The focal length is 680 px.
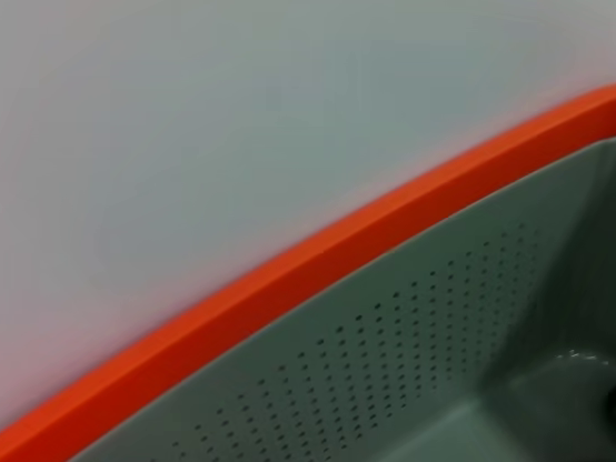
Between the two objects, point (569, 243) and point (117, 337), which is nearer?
point (117, 337)

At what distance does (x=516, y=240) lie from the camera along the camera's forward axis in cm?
31.2

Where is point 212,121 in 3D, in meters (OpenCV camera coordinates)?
(-0.027, -0.032, 0.197)

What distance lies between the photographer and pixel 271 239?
0.790 feet

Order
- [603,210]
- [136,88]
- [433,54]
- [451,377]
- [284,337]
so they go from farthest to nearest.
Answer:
[451,377], [603,210], [284,337], [433,54], [136,88]

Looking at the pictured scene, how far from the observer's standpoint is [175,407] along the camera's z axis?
24.9cm

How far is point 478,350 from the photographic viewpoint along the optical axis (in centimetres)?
36.7

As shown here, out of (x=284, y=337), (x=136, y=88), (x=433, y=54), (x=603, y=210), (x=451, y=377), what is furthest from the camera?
(x=451, y=377)

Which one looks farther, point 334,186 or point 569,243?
point 569,243

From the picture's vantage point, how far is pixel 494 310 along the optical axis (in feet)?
1.134

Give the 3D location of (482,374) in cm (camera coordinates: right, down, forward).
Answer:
(10.0, 8.3, 38.9)

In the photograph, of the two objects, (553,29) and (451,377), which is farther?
(451,377)

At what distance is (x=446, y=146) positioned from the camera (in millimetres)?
260

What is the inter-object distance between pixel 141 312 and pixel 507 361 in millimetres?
240

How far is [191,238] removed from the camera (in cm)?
22.3

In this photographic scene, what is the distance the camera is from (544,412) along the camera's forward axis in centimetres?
38.4

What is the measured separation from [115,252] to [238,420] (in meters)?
0.102

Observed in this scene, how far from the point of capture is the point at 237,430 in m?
0.282

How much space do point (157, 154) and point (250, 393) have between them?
0.382ft

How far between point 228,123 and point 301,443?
181 millimetres

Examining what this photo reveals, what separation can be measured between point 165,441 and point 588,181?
212mm

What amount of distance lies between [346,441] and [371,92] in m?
0.199

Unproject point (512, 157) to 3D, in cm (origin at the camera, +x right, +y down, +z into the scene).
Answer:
(8.2, -3.0, 27.2)
